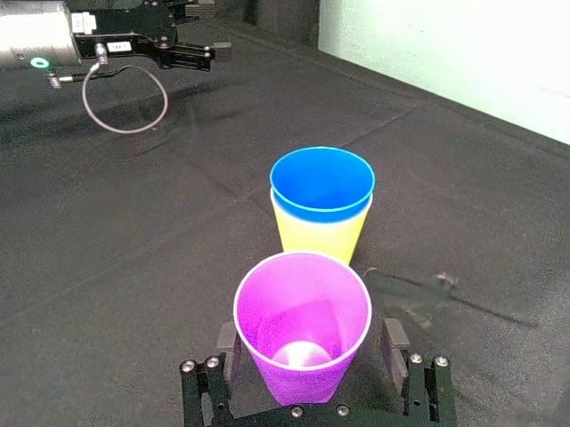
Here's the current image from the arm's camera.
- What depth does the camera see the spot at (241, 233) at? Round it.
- 31 cm
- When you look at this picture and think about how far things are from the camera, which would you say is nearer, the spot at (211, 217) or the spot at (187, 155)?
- the spot at (211, 217)
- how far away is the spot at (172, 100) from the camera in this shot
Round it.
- 50 cm
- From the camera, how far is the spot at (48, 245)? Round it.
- 30 cm
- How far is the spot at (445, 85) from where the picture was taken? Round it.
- 77 cm
